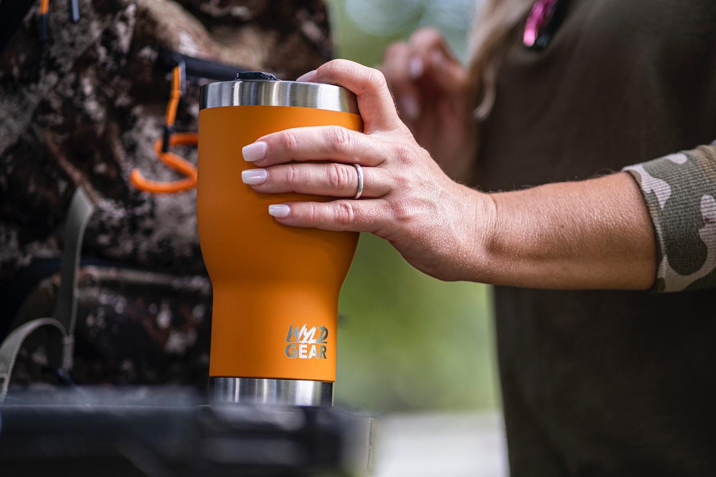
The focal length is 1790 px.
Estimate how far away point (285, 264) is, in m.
1.04
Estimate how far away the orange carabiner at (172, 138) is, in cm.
122.5
